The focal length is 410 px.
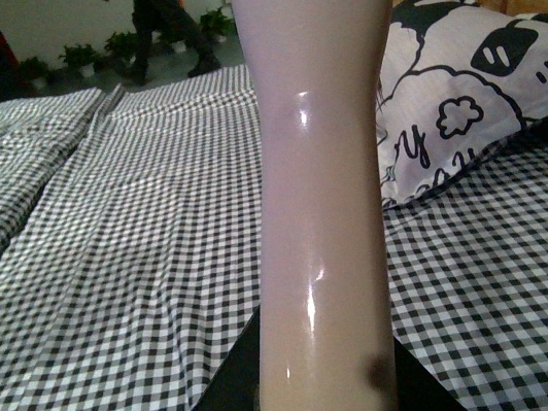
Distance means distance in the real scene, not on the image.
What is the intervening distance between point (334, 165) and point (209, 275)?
0.567 meters

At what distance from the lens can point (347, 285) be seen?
70mm

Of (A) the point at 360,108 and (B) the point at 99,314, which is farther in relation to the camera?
(B) the point at 99,314

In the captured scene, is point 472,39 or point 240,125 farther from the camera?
point 240,125

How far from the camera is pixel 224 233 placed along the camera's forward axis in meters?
0.710

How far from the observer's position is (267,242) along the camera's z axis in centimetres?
7.9

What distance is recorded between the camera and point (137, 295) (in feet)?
2.034

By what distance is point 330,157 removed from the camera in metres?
0.078

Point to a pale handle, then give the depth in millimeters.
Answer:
(321, 176), 77 millimeters

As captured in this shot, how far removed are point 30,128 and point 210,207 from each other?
0.855 meters

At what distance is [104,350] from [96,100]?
1216 millimetres

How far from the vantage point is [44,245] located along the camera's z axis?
2.657ft

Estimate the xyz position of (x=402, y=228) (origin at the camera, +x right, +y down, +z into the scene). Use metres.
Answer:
(0.189, 0.034, 0.603)

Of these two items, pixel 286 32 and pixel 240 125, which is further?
pixel 240 125

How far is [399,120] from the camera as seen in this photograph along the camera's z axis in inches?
26.29

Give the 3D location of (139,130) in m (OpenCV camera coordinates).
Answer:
(-0.424, -0.237, 1.302)

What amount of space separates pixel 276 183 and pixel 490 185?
0.646m

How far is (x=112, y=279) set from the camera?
0.670 m
